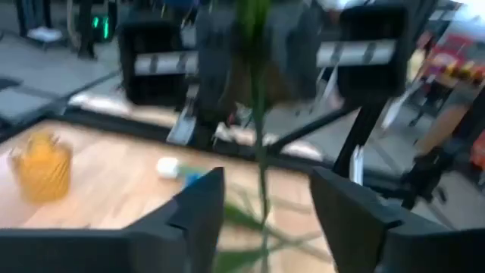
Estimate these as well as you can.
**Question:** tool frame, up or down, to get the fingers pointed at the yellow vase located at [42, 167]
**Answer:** down

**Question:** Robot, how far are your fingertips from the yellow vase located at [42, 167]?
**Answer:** 15.2 inches

